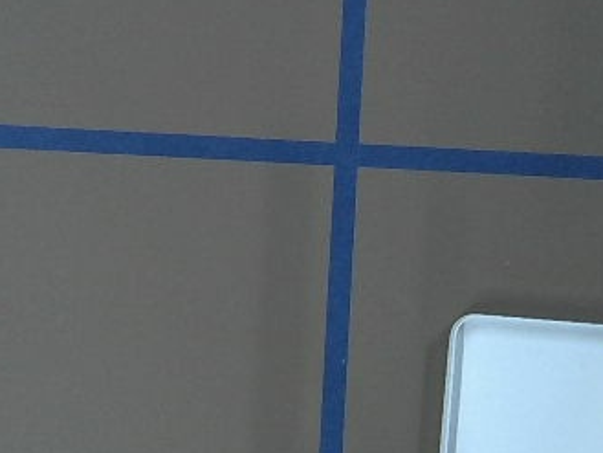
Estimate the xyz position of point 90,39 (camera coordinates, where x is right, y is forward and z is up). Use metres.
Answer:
(-0.091, 0.365, 0.081)

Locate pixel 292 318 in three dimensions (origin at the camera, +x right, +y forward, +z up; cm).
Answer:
(-0.4, 36.7, -4.0)

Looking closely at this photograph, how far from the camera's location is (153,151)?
36.4 centimetres

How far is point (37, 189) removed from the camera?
0.36 m

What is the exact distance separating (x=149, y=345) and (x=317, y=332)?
7.3 cm

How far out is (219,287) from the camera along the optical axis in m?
0.36

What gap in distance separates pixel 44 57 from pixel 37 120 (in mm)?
27

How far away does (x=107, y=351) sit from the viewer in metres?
0.36

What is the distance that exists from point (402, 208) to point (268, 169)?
6.0 centimetres

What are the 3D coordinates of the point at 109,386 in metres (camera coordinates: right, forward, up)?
(-0.083, 0.361, -0.069)

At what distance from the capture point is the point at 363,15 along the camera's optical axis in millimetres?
372

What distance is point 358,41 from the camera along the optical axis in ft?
1.22

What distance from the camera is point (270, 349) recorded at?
36.6cm

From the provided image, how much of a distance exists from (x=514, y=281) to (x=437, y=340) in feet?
0.14

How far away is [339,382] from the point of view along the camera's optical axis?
1.205 feet

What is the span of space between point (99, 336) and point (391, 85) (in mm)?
166

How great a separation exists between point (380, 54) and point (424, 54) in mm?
19

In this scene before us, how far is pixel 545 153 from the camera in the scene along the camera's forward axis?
0.38 meters
